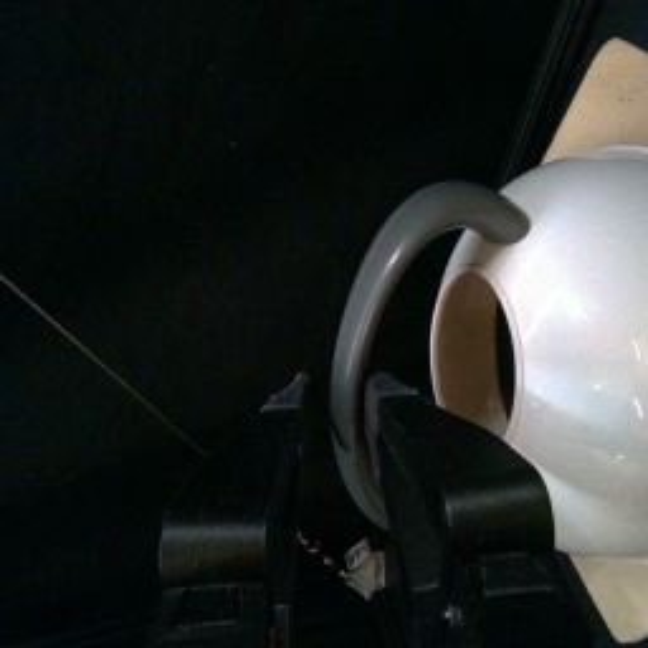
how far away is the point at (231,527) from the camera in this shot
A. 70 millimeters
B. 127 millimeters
A. 70 millimeters
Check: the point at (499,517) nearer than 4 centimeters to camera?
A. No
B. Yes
A. No
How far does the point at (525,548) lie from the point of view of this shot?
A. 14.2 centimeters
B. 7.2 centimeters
B. 7.2 centimeters
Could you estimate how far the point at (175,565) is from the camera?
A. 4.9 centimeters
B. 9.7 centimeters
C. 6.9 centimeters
C. 6.9 centimeters
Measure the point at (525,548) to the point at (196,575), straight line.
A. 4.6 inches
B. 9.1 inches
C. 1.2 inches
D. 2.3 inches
D. 2.3 inches
